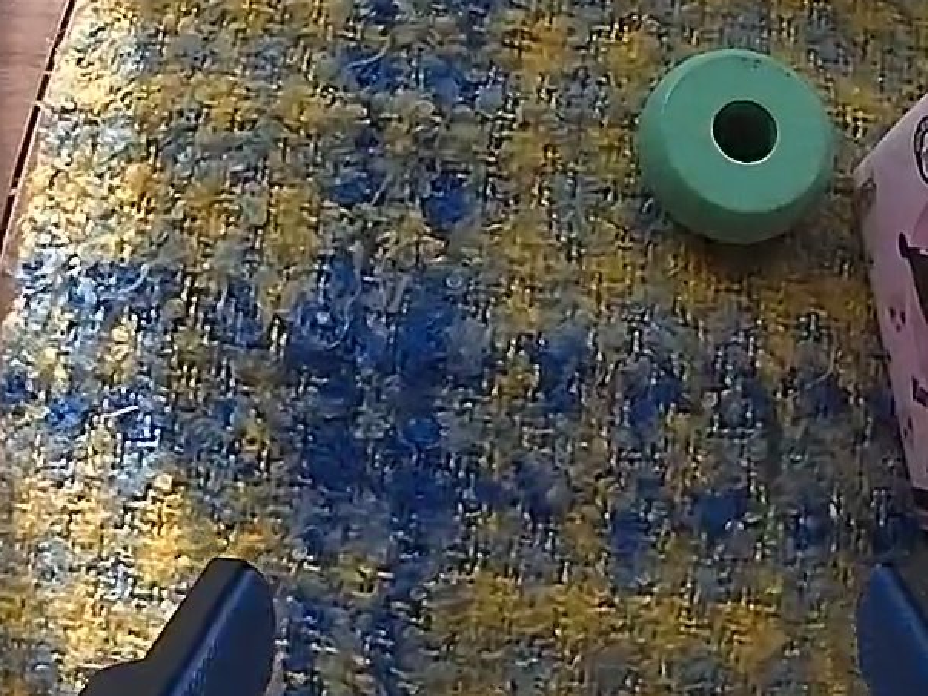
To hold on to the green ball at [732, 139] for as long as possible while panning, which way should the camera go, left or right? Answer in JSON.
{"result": "right"}
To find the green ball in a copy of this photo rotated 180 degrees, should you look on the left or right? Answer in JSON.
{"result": "left"}
